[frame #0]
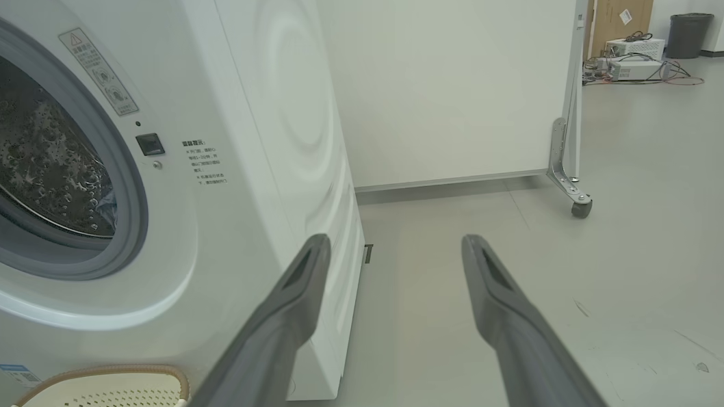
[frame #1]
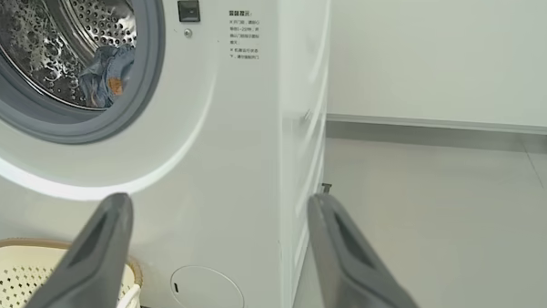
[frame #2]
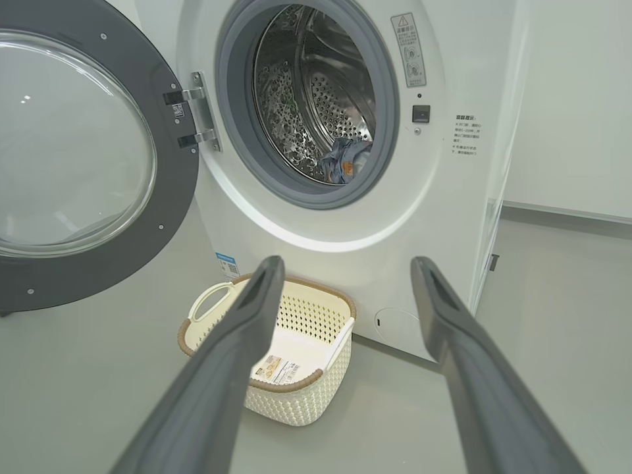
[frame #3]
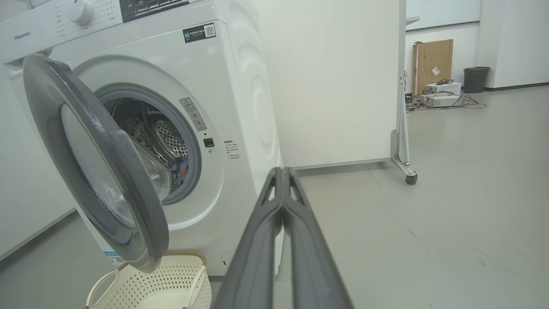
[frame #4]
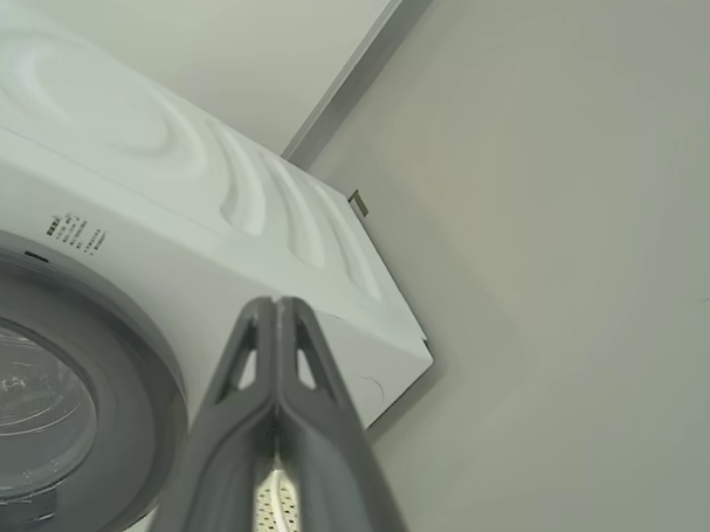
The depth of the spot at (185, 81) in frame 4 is 41.2 in.
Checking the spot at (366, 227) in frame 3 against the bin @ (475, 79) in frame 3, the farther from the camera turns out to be the bin @ (475, 79) in frame 3.
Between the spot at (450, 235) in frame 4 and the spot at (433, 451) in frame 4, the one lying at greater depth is the spot at (450, 235) in frame 4.
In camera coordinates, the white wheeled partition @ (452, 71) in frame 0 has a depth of 35.0 in.
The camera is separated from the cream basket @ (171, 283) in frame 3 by 26.3 in.
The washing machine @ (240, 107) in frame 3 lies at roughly 18.3 in from the camera.
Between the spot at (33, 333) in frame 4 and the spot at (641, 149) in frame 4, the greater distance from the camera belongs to the spot at (641, 149) in frame 4.
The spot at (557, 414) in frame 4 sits 22.2 in from the camera.
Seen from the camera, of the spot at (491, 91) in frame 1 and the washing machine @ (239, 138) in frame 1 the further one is the spot at (491, 91) in frame 1.
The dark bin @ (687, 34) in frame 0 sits 98.4 in from the camera.
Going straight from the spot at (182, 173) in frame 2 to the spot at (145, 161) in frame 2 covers 2.7 in.
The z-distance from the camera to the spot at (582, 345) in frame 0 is 21.5 in.
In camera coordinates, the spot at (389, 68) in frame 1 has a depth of 42.8 in.
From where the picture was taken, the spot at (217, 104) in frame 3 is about 17.6 in away.
